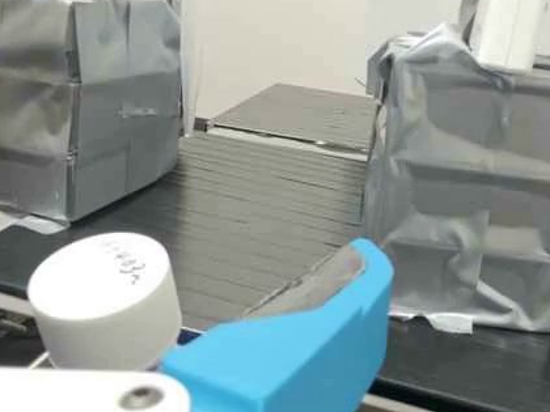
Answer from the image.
What distance separates pixel (135, 304) from the camera?

About 17 cm.

How far does the camera sit from pixel (72, 54)?

About 27 cm.

Is it pixel (114, 171) or pixel (540, 3) that's closer to the camera?

Pixel (540, 3).

Tell me: pixel (92, 202) or pixel (384, 79), which is nearer the camera?

Pixel (384, 79).

At what distance from the camera does pixel (422, 160) appear?

About 22 cm.

